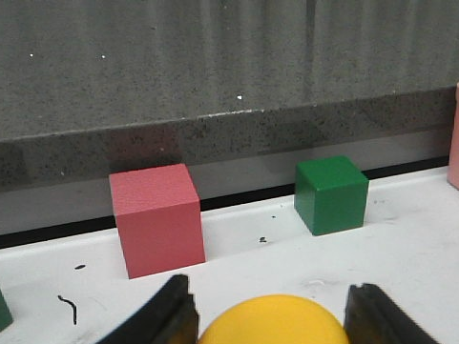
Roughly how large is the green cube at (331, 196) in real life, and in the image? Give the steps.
True size ~ 6.7 cm
Opposite edges: (331, 157), (331, 232)
Apparent size = 232 - 157 = 75 px
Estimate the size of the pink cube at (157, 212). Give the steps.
True size ~ 8.1 cm
Opposite edges: (148, 169), (170, 268)
Apparent size = sqrt((170 - 148)**2 + (268 - 169)**2) = 101 px
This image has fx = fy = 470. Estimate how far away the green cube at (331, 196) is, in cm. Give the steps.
Depth = focal length * true size / apparent size = 470 * 6.7 / 75 = 42.0 cm
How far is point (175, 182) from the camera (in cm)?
36.2
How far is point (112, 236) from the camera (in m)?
0.402
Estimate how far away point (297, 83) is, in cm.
45.4
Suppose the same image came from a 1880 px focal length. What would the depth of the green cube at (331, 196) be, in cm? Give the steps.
Depth = focal length * true size / apparent size = 1880 * 6.7 / 75 = 167.9 cm
